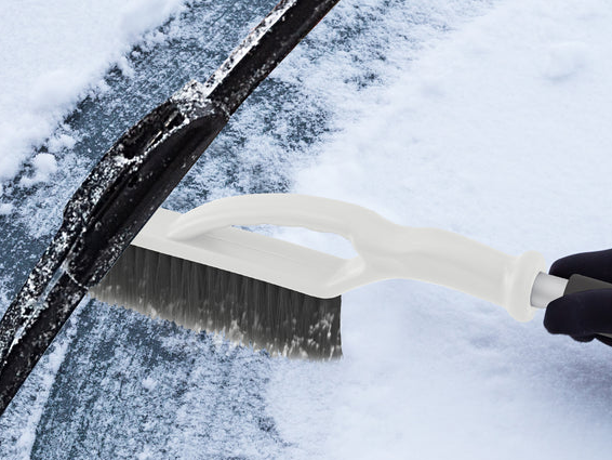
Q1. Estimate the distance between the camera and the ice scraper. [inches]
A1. That's 30.6 in.

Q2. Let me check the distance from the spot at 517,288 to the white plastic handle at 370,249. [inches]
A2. My estimate is 3.9 in.

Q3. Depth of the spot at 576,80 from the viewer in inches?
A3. Approximately 34.1 in.

